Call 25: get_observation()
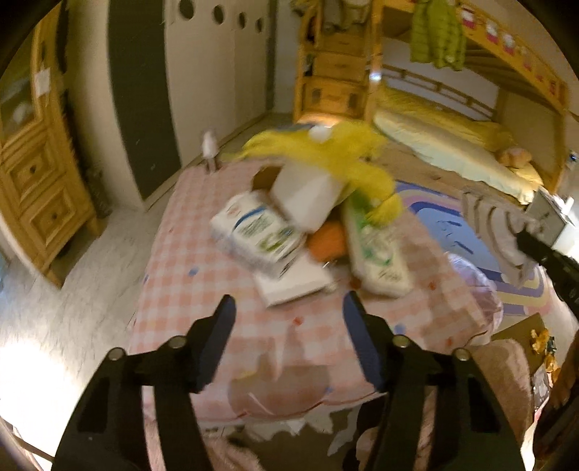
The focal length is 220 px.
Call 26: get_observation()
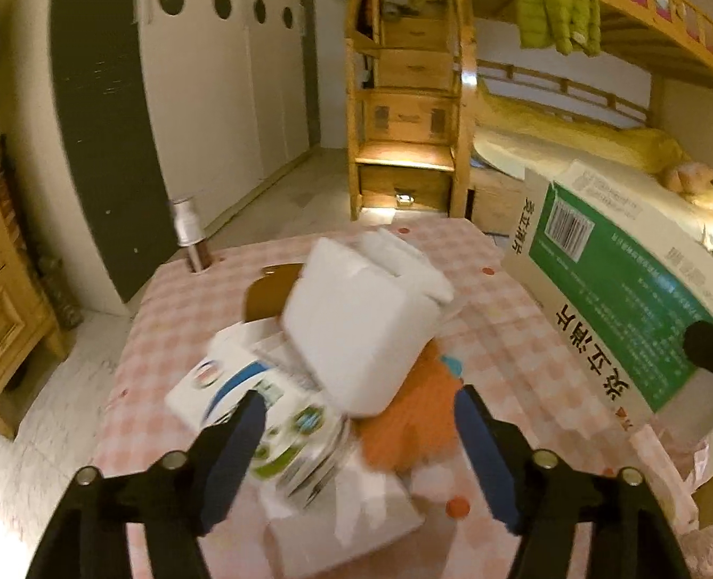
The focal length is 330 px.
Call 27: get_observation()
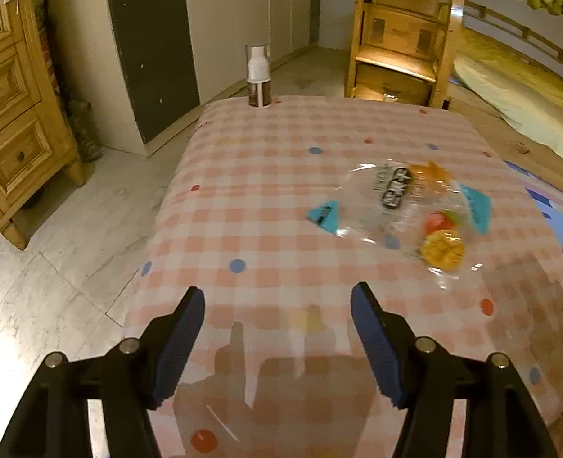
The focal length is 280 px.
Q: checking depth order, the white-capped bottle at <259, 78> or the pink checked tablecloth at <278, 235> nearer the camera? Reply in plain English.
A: The pink checked tablecloth is nearer the lens.
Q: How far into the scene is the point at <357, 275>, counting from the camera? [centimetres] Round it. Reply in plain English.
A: It's roughly 19 centimeters from the lens.
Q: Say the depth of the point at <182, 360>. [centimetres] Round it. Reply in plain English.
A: Roughly 8 centimeters.
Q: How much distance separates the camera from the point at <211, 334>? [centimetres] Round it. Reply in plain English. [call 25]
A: The depth is 8 centimeters.
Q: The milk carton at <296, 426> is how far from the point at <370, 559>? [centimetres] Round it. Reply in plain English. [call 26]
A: Around 9 centimeters, point to point.
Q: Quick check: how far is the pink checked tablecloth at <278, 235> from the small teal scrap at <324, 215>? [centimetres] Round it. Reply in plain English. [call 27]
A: Estimated: 4 centimeters.
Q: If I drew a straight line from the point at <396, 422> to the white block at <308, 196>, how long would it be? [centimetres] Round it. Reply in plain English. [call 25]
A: They're about 22 centimeters apart.
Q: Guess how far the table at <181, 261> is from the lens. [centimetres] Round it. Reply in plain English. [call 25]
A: It's about 27 centimeters away.
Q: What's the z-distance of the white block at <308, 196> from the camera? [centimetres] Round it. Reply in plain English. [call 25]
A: 24 centimeters.
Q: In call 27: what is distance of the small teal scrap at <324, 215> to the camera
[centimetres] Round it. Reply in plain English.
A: Depth: 23 centimeters.
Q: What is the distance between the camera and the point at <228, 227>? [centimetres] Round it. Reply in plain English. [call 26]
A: Estimated at 147 centimeters.
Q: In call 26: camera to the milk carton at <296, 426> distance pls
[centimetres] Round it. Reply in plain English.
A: I'd say 17 centimeters.
